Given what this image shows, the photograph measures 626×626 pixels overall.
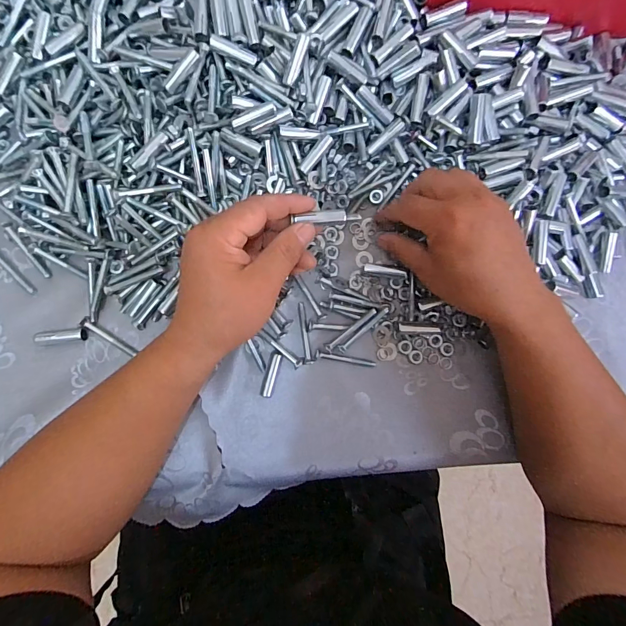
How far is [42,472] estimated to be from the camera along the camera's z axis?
25.6cm

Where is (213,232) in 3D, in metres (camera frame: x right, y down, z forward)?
(-0.064, -0.052, 0.244)

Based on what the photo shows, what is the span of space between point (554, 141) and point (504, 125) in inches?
1.99

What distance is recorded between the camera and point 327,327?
345 millimetres

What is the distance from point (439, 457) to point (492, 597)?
1050 millimetres

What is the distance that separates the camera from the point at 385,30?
12.81 inches

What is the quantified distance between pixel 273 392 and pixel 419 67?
31.1 cm

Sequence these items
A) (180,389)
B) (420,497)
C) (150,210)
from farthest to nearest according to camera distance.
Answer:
(420,497) > (150,210) > (180,389)

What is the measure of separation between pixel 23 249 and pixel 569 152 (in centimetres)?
49.7

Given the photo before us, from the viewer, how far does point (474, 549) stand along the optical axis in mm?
1088

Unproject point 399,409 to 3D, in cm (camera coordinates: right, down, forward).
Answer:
(7.9, 8.9, 34.7)

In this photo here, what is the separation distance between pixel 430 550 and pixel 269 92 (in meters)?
0.57

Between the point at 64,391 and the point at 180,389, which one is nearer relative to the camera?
the point at 180,389

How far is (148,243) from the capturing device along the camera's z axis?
0.33 metres

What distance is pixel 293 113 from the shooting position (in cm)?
32.8

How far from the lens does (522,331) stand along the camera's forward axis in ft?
0.91

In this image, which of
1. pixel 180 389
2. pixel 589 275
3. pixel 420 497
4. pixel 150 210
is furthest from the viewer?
pixel 420 497

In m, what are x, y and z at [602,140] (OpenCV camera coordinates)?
(0.276, -0.165, 0.360)

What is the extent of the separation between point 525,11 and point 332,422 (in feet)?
1.36

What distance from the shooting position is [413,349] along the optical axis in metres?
0.35

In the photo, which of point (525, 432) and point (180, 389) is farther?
point (525, 432)

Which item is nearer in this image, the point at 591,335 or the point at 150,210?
the point at 150,210

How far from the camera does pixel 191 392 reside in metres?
0.28
